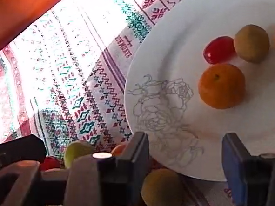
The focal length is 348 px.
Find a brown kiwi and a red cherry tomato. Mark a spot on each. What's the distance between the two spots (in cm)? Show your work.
Brown kiwi: at (252, 42), depth ≈ 24.6 cm
Red cherry tomato: at (219, 48), depth ≈ 26.5 cm
Difference across the image ≈ 2.2 cm
Depth difference = 26.5 − 24.6 = 1.9 cm
Total distance = √(difference across the image² + depth difference²) = √(2.2² + 1.9²) = 2.9 cm
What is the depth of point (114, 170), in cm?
9.5
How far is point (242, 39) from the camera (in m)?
0.251
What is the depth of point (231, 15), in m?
0.302
